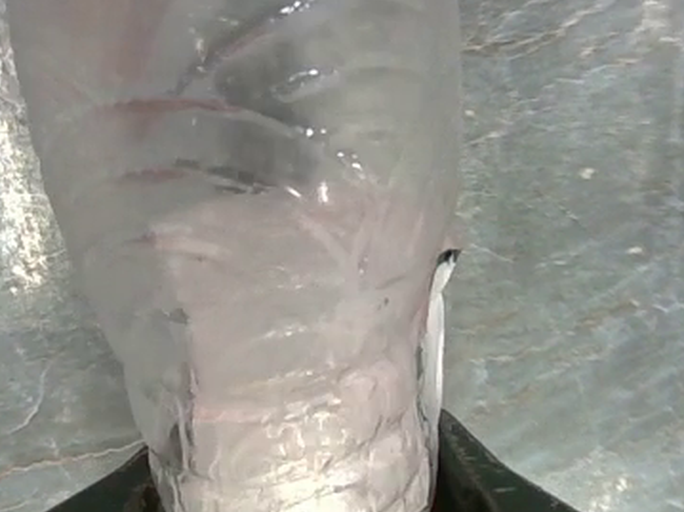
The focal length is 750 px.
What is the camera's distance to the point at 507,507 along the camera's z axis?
0.094 meters

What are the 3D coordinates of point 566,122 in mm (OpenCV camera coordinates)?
(51, -30, 175)

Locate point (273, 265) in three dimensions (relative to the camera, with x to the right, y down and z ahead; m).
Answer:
(-0.009, 0.001, 0.093)

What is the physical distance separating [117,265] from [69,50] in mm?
67

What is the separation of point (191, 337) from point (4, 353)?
0.303 feet

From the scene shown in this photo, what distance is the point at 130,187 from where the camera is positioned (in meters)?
0.094

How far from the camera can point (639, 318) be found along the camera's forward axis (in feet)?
0.646

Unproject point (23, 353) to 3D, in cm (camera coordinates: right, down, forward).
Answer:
(-7.1, 2.2, 16.4)

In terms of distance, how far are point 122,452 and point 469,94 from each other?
0.116 m

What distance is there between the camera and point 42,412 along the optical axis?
0.556 feet

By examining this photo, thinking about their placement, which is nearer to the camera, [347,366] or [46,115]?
[347,366]

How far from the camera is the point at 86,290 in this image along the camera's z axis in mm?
163

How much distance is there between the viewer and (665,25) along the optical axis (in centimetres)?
17.3

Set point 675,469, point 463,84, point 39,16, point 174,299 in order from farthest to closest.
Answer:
point 675,469
point 463,84
point 39,16
point 174,299

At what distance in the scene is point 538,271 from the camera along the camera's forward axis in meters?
0.186

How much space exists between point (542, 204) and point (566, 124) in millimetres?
19

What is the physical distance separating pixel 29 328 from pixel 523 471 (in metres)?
0.135

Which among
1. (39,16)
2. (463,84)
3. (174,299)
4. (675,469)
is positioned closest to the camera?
(174,299)

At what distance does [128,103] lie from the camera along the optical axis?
9.7cm

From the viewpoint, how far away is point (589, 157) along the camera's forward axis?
0.587 ft

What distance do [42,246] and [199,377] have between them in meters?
0.083

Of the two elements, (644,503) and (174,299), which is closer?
(174,299)

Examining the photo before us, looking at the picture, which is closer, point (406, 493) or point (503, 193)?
point (406, 493)
